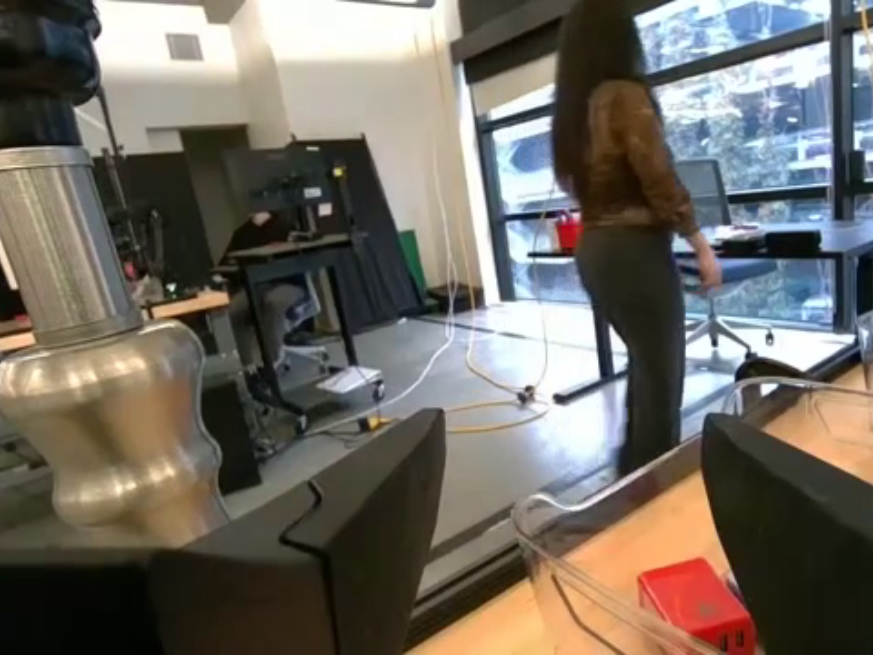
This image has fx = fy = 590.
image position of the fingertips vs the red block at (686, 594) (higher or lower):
higher
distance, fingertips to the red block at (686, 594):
28.8 centimetres
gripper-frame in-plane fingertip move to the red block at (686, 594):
right by 9.0 centimetres, down by 20.8 centimetres
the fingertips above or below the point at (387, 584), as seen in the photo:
above
